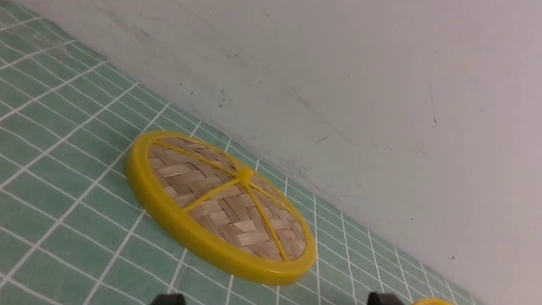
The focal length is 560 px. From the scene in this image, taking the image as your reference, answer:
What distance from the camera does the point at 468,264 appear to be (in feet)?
2.79

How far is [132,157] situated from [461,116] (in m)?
0.46

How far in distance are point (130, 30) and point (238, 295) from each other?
1.411 ft

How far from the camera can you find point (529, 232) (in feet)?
2.71

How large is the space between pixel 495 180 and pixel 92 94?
55.1 cm

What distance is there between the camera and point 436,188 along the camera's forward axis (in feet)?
2.66

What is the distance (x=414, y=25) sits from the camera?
2.410ft

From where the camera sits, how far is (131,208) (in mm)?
496

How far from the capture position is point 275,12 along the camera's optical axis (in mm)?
741

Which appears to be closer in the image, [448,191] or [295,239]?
[295,239]

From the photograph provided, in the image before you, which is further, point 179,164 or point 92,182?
point 179,164

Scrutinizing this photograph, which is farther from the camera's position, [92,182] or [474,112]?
[474,112]

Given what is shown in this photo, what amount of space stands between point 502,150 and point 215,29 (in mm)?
422

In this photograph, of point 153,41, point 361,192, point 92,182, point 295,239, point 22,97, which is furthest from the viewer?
point 361,192

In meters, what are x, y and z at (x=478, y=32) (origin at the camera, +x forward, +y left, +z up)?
(0.732, -0.262, 0.151)

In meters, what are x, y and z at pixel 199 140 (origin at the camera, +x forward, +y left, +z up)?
(0.666, 0.085, 0.014)

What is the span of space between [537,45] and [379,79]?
197 mm

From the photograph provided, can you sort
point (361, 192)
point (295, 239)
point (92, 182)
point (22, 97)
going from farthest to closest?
point (361, 192) > point (295, 239) > point (22, 97) > point (92, 182)

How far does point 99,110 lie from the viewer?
625mm

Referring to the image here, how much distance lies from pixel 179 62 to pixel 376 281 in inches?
15.27

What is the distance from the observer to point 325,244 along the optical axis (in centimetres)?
69.0

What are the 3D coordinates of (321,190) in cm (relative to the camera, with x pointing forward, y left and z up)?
(82.3, -7.3, -5.6)

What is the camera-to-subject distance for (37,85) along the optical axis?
0.58 meters
